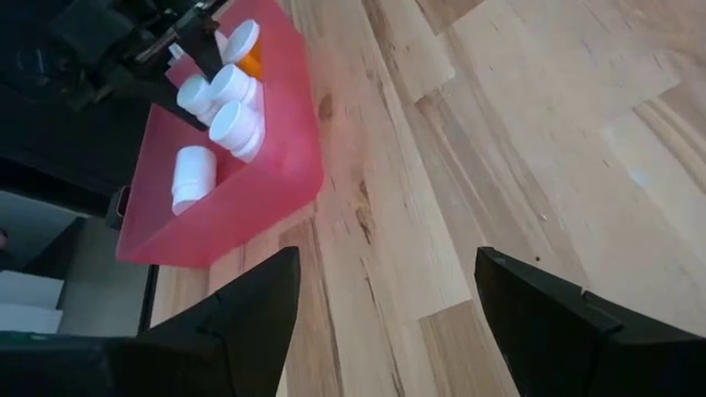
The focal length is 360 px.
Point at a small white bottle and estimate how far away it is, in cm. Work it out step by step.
Pixel: (236, 131)
Edge pixels: (228, 149), (251, 110)
Size in pixels = sqrt((251 - 228)^2 + (149 - 110)^2) = 45 px
True size: about 3.4 cm
Depth = focal length * true size / size in pixels = 360 * 3.4 / 45 = 27.2 cm
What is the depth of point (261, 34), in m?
0.307
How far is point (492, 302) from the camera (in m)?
0.095
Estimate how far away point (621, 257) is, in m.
0.151
